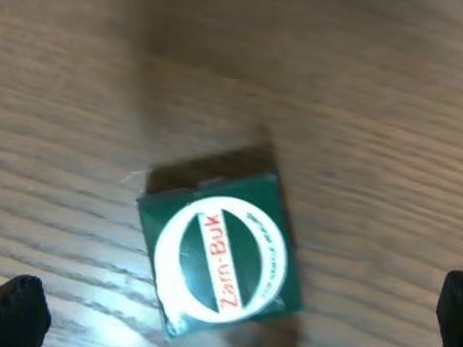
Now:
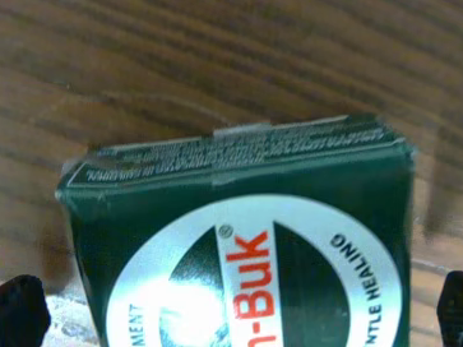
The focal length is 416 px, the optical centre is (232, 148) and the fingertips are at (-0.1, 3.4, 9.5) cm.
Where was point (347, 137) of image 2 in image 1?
[251, 176]
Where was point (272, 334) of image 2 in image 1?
[227, 263]
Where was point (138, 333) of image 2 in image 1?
[168, 263]
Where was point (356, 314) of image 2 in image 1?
[263, 251]
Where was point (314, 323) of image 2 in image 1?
[245, 256]
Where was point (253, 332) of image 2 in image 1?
[219, 262]
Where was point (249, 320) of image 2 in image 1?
[216, 256]
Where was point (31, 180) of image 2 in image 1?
[118, 212]
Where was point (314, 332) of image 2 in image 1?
[246, 261]
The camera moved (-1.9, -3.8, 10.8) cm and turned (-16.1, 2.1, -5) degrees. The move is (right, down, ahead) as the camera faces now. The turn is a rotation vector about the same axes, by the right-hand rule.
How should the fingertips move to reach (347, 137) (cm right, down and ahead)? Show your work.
Same point in image 1: (251, 176)
Lens distortion: small
Without the rotation = (251, 176) rotated by (16.1, -2.1, 5) degrees = (239, 59)
Parallax in x = 239 − 347 = -108 px
Pixels from centre = 239 − 232 = 7 px
Depth = (focal length × move right − pixels from centre × move ahead) ÷ parallax = (416 × (-1.9) − 7 × 10.8) ÷ (-108) = (-790.4 − 75.6) ÷ (-108) = -866 ÷ (-108) = 8.0 cm
Right of the camera = (x − centre x) × depth ÷ focal length = (347 − 232) × 8.0 ÷ 416 = 2.2 cm
Down from the camera = (y − centre y) × depth ÷ focal length = (137 − 148) × 8.0 ÷ 416 = -0.2 cm
Offset = (right, down, depth) − fingertips = (2.2, -0.2, 8.0) − (-0.1, 3.4, 9.5) = (2.3, -3.6, -1.5) cm
If I closed now, would that point be between the fingertips? no
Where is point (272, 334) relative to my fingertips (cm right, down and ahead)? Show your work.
Same point in image 1: (227, 263)
Lens distortion: small
Without the rotation = (227, 263) rotated by (16.1, -2.1, 5) degrees = (207, 142)
Parallax in y = 142 − 334 = -192 px
Pixels from centre = 142 − 148 = -6 px
Depth = (focal length × move down − pixels from centre × move ahead) ÷ parallax = (416 × (-3.8) − (-6) × 10.8) ÷ (-192) = (-1580.8 − (-64.8)) ÷ (-192) = -1516 ÷ (-192) = 7.9 cm
Right of the camera = (x − centre x) × depth ÷ focal length = (272 − 232) × 7.9 ÷ 416 = 0.8 cm
Down from the camera = (y − centre y) × depth ÷ focal length = (334 − 148) × 7.9 ÷ 416 = 3.5 cm
Offset = (right, down, depth) − fingertips = (0.8, 3.5, 7.9) − (-0.1, 3.4, 9.5) = (0.9, 0.1, -1.6) cm
If I closed now, would that point be between the fingertips? yes
